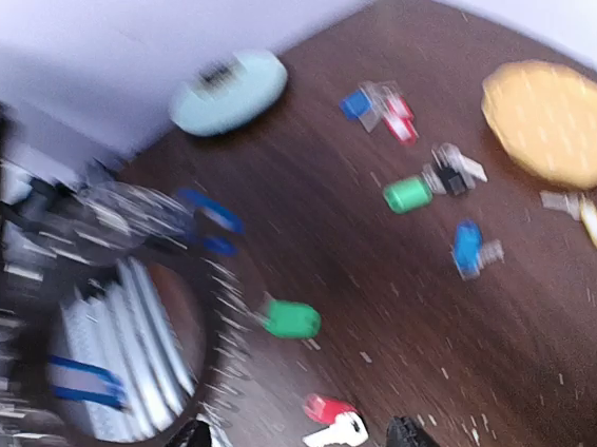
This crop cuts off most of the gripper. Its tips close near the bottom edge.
To be level with the red-tagged key @ (322, 409), the gripper must still advance 147 millimeters.
Distance from the claw tips to the green-tagged key @ (291, 319) is estimated at 250 millimeters.
